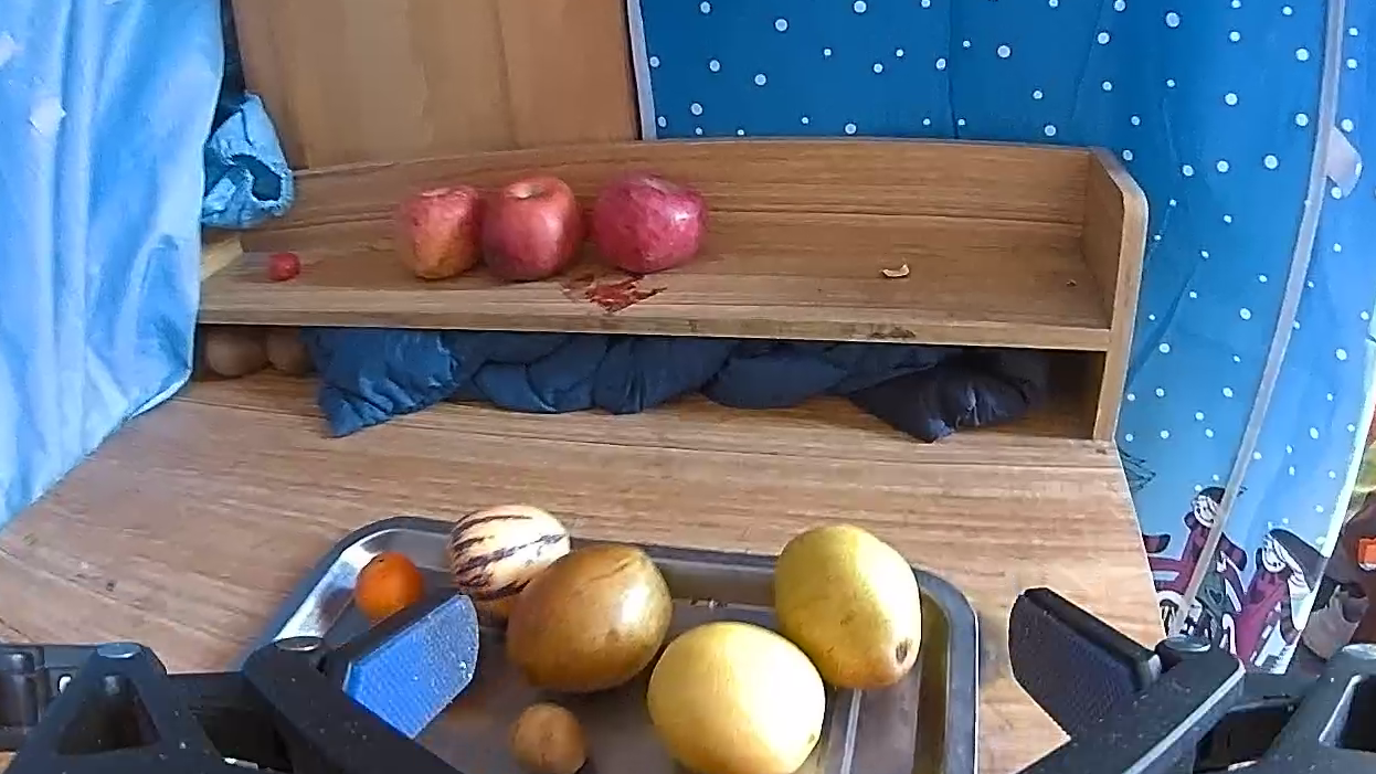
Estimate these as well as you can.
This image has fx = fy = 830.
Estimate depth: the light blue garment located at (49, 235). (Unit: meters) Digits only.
0.424

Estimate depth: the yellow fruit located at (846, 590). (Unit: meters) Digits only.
0.283

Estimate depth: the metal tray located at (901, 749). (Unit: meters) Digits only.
0.274

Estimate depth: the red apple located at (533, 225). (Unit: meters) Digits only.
0.481

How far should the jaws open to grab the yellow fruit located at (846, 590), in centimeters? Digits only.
5.3

